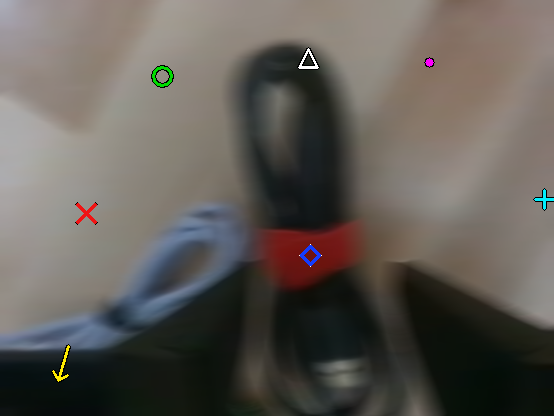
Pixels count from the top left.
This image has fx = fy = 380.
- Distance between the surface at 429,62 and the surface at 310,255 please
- 0.084 m
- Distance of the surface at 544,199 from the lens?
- 0.136 m
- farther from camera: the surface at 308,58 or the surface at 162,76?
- the surface at 162,76
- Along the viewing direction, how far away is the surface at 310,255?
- 0.116 m
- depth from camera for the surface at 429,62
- 0.136 m
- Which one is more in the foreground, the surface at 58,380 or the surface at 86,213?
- the surface at 58,380
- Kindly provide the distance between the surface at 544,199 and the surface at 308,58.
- 0.102 m
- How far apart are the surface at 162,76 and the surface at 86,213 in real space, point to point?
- 0.060 m
